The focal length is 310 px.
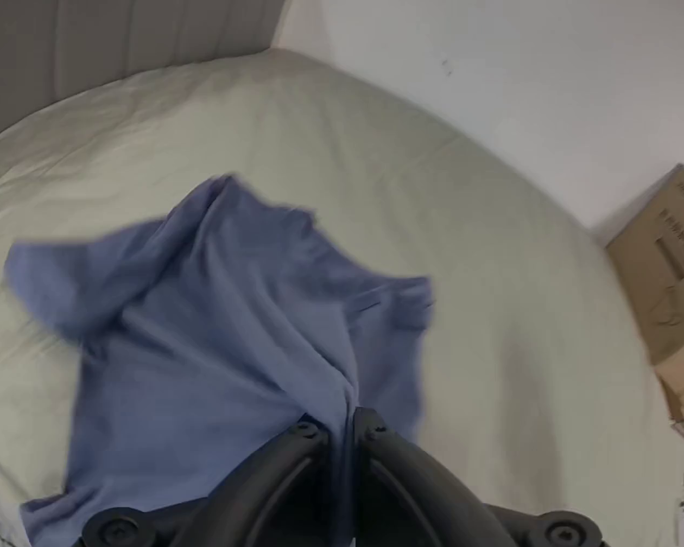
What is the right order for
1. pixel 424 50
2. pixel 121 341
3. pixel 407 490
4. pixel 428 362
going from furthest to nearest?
pixel 424 50 > pixel 428 362 > pixel 121 341 > pixel 407 490

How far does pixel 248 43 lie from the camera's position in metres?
0.750

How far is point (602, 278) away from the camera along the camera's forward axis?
697 millimetres

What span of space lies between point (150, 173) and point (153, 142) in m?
0.073

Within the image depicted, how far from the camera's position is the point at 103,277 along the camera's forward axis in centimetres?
18.9

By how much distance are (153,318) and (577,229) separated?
46.50 inches

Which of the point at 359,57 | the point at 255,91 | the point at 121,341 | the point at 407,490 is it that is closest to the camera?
the point at 407,490

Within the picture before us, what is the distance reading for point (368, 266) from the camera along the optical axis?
1.119 ft

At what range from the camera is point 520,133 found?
0.871 m

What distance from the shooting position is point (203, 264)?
23.3 cm

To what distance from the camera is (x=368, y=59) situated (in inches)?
34.92

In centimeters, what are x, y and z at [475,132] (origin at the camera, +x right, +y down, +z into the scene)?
(45.6, -48.7, 93.0)

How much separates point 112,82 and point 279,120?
0.368m

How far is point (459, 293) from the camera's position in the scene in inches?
14.74

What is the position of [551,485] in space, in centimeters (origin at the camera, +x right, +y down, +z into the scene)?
(23.6, 23.9, 23.9)

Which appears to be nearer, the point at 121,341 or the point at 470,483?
the point at 121,341

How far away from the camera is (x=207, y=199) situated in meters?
0.268

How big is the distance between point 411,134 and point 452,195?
23.7 cm

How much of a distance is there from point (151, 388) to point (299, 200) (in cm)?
26.8

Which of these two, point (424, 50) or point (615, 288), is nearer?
point (615, 288)

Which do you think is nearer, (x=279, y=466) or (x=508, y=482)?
(x=279, y=466)

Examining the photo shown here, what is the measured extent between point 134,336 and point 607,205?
139.7 centimetres

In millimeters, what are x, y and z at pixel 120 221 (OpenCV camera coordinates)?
(-223, -53, 257)
